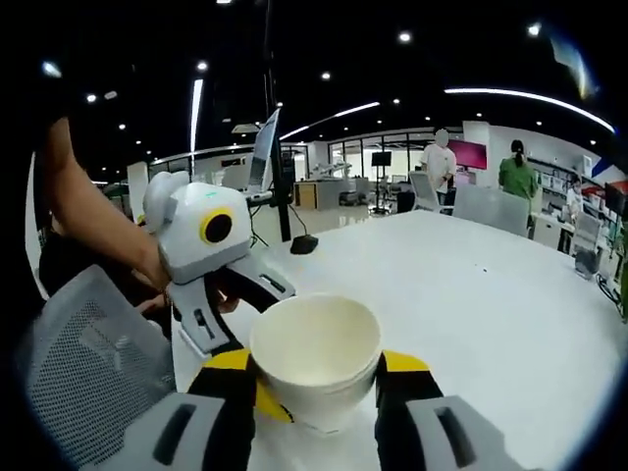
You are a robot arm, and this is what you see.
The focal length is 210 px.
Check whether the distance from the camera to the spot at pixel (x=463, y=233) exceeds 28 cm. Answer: yes
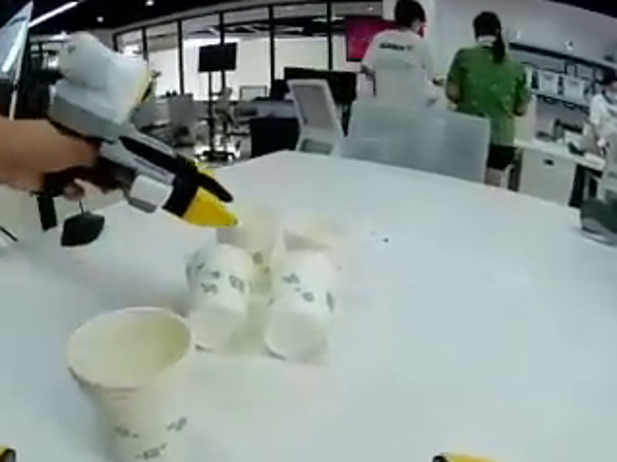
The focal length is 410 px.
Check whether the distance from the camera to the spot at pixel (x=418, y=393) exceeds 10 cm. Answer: yes
